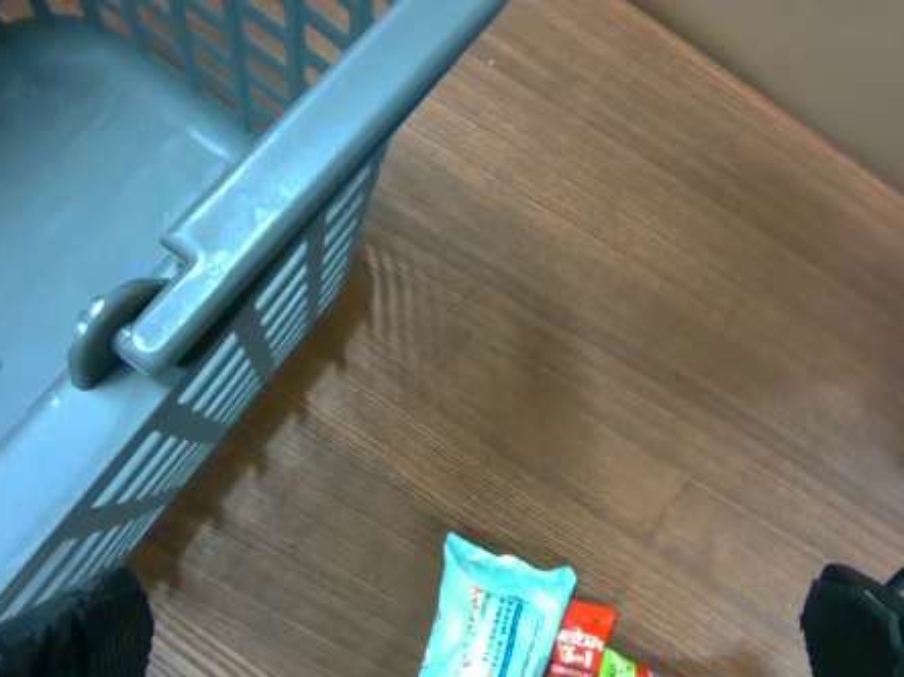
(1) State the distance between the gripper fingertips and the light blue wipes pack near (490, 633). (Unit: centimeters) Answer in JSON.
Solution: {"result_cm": 28.4}
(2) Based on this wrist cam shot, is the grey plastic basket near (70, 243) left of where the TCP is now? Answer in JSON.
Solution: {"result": true}
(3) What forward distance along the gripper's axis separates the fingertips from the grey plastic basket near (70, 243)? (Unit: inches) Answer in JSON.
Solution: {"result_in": 11.0}
